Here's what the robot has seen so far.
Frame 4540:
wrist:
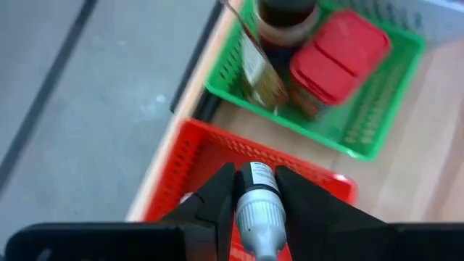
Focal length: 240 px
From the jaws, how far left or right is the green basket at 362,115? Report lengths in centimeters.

Right 11.2cm.

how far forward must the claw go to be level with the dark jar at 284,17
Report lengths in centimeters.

7.6cm.

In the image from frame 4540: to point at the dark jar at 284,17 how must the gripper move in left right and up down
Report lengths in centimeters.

Right 2.3cm; up 7.4cm.

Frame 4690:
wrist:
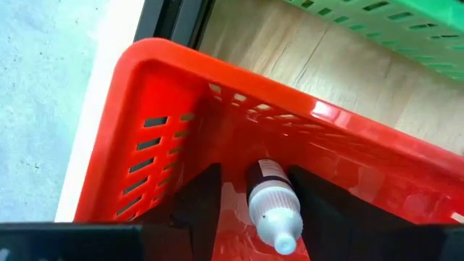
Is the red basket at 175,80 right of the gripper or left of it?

Left.

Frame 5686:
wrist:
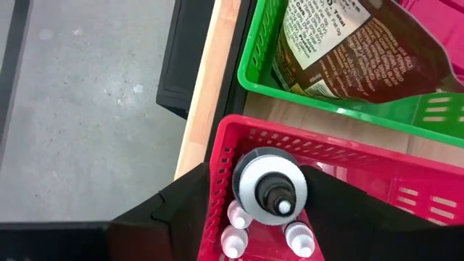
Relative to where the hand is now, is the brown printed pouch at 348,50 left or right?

Right.

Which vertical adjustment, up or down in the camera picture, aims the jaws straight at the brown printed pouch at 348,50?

Up.

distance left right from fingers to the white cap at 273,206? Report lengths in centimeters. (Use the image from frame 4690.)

Right 0.2cm.

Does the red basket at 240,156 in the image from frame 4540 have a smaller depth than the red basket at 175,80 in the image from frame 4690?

Nope.

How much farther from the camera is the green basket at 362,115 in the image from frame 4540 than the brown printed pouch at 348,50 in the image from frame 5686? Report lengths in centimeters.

11.8cm.

